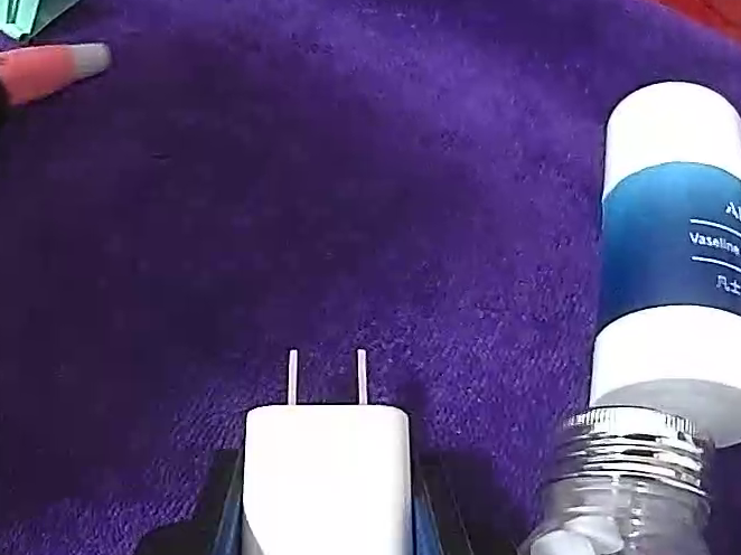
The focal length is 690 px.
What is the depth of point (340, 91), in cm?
17.6
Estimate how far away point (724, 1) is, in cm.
18.5
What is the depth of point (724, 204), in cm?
11.8
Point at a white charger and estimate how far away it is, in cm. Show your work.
Position in the image: (328, 472)
Edges: (243, 472), (410, 472)
Apparent span = 410 - 243 = 167 px
Actual span: about 2.6 cm
Depth = focal length * actual span / apparent span = 690 * 2.6 / 167 = 10.7 cm
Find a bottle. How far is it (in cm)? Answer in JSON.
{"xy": [683, 285], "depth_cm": 11.1}
